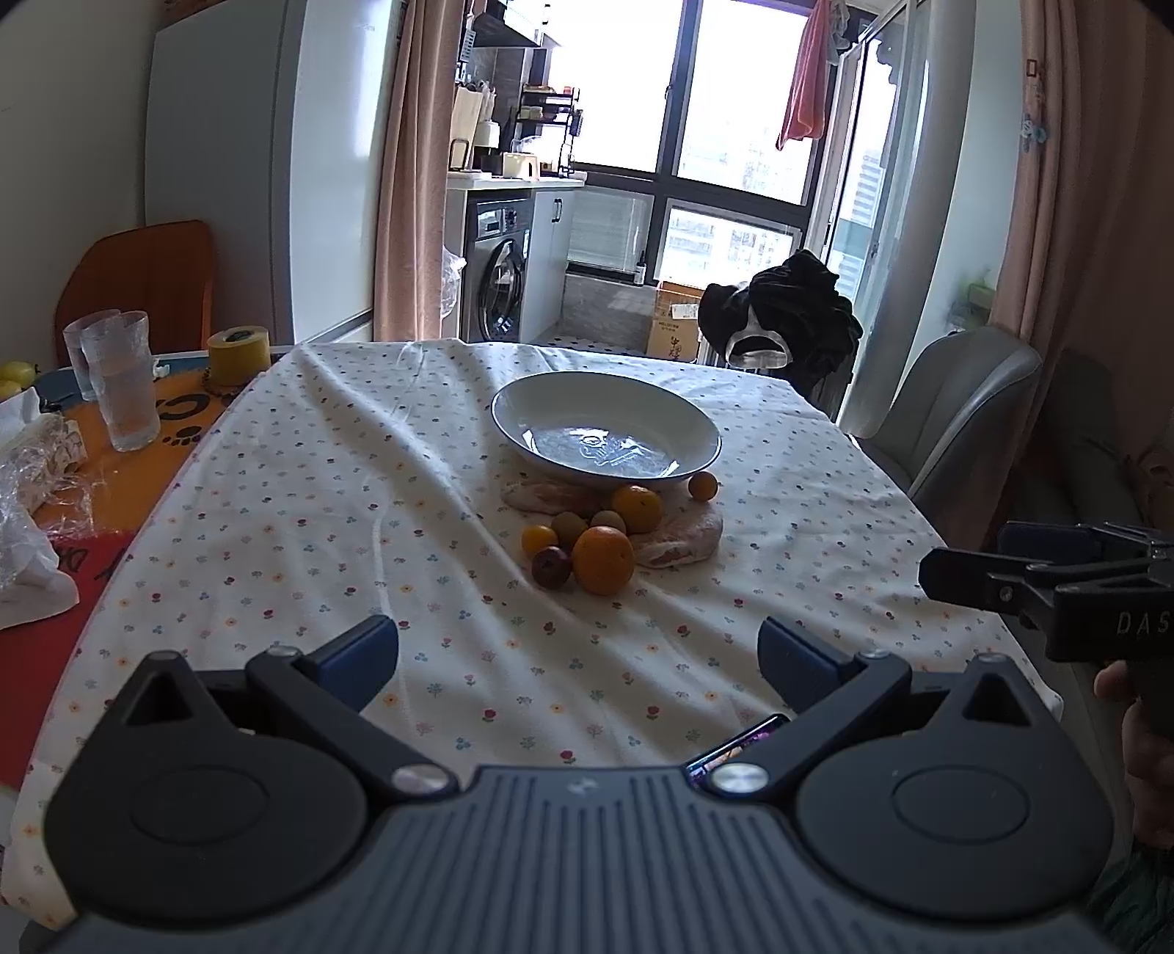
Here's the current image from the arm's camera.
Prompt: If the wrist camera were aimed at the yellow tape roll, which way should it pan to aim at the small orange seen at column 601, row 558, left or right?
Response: right

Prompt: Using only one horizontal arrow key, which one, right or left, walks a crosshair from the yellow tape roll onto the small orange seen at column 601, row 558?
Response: right

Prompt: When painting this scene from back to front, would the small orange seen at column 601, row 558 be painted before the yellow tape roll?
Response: no

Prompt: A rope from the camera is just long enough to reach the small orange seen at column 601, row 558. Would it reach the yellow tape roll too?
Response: no

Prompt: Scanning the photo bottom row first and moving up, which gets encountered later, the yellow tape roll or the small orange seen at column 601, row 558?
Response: the yellow tape roll

